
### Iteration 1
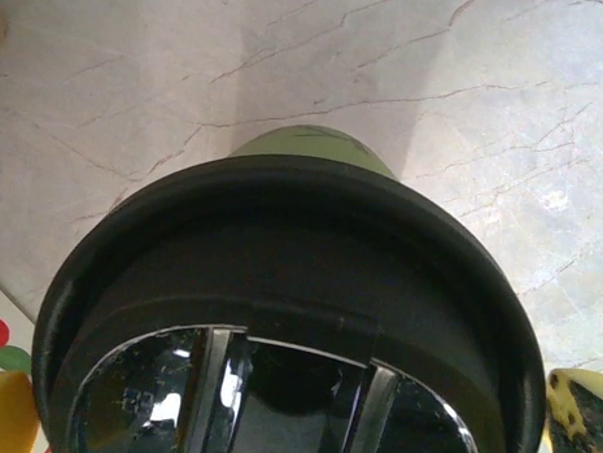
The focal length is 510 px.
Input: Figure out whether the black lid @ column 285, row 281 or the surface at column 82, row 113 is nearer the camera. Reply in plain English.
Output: The black lid @ column 285, row 281 is closest.

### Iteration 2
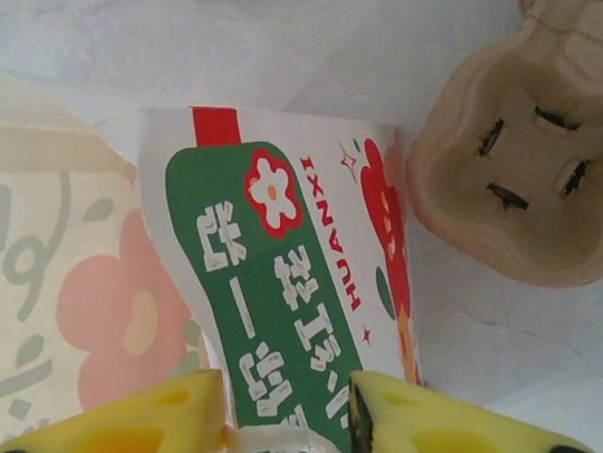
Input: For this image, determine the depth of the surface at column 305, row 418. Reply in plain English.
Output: It's 12.0 centimetres away.
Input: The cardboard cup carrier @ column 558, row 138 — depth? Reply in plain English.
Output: Roughly 26.5 centimetres.
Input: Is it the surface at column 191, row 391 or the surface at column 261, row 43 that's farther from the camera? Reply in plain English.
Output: The surface at column 261, row 43 is deeper.
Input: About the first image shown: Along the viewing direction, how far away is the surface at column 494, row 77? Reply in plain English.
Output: I'd estimate 17.0 centimetres.
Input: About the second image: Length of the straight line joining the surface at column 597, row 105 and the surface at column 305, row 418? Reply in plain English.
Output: About 20.2 centimetres, straight-line.
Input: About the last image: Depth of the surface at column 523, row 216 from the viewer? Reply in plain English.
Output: About 27.1 centimetres from the camera.
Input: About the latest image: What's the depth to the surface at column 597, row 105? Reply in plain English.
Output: I'd say 23.5 centimetres.
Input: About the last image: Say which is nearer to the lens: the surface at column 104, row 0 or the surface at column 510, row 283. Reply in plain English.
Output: It's the surface at column 510, row 283.
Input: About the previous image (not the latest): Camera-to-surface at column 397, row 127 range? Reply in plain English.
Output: Around 17.8 centimetres.
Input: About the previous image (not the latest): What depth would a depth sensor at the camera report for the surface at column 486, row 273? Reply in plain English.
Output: Somewhere near 8.1 centimetres.
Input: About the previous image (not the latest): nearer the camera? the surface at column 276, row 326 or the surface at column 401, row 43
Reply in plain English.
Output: The surface at column 276, row 326, I think.
